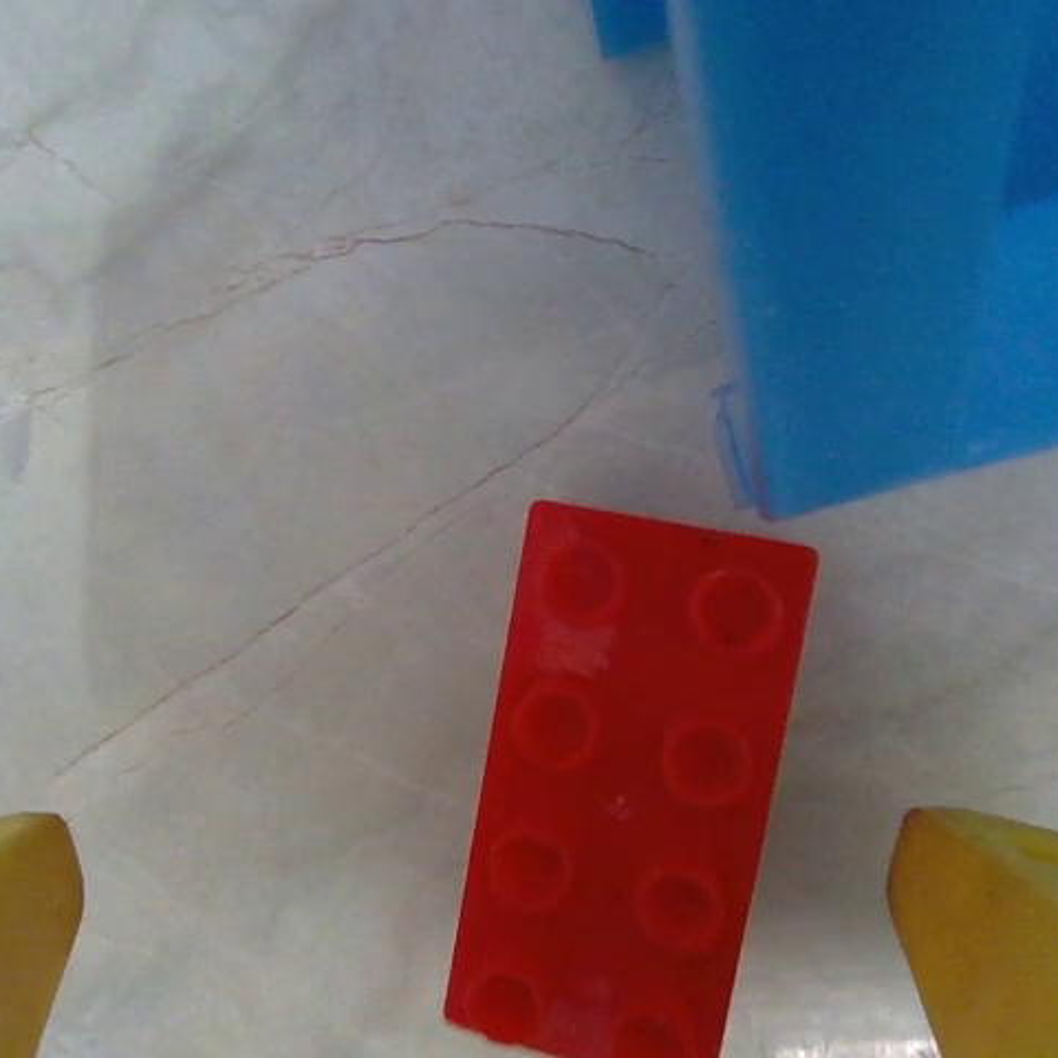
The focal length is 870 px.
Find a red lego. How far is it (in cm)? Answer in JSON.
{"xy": [655, 633], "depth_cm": 9.2}
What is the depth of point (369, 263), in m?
0.120
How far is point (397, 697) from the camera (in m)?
0.121
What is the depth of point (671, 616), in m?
0.092
